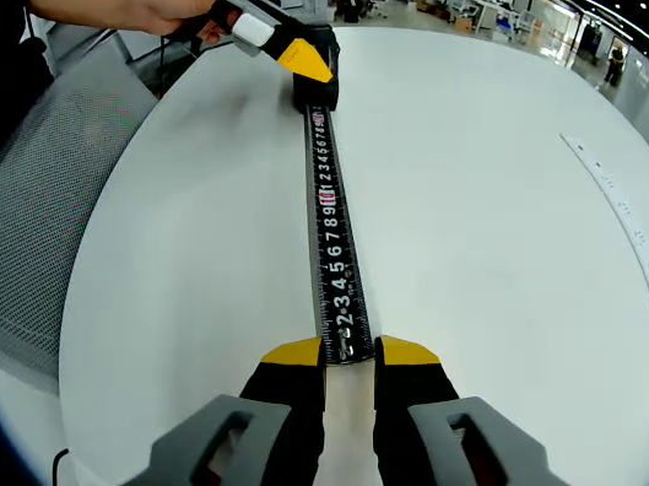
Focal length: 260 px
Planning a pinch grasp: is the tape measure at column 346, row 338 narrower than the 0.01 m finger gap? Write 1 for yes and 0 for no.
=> 0
